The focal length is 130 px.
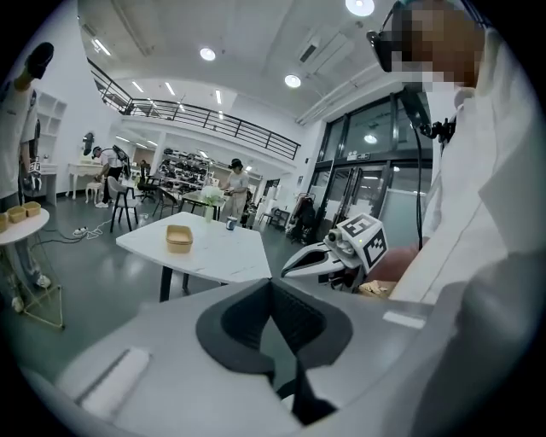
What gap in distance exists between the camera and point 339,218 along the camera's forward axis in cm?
282.9

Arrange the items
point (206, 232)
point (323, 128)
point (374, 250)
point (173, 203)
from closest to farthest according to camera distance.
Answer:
point (374, 250)
point (206, 232)
point (173, 203)
point (323, 128)

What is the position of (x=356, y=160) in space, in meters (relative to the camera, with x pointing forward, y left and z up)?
(2.548, -2.062, 1.304)

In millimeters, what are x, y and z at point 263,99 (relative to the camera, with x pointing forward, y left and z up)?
(3783, 202, 4283)

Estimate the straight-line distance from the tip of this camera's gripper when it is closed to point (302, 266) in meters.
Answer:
0.12

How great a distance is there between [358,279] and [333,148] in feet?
14.67

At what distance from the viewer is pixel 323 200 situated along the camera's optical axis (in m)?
3.46

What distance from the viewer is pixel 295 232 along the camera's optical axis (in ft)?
11.95

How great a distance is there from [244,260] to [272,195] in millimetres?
4922

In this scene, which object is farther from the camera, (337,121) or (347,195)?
(337,121)

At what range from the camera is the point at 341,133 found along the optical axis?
3.17 metres

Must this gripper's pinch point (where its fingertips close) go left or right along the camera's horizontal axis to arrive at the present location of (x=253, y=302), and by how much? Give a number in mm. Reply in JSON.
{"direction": "left", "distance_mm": 18}

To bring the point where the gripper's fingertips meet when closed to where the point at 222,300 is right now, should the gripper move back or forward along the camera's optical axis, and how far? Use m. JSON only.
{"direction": "back", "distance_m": 0.044}

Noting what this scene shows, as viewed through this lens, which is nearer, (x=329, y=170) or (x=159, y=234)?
(x=159, y=234)

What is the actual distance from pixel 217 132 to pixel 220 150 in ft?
2.19

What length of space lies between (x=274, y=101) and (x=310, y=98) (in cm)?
132.1

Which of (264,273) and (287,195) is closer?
(264,273)

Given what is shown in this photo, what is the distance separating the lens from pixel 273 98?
366.0 cm

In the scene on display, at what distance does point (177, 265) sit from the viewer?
39.4 centimetres

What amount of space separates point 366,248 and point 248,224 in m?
3.31

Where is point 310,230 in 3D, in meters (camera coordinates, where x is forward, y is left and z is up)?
(3.541, -1.204, -0.423)

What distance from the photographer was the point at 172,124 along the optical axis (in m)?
3.25

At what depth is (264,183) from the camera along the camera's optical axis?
5.55m

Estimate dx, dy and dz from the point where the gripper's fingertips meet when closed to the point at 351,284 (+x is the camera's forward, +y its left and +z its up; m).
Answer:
(0.086, -0.144, -0.075)

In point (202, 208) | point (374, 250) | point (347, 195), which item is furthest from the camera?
point (202, 208)

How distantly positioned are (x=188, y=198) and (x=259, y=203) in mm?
3784

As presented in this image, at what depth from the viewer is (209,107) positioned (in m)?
3.55
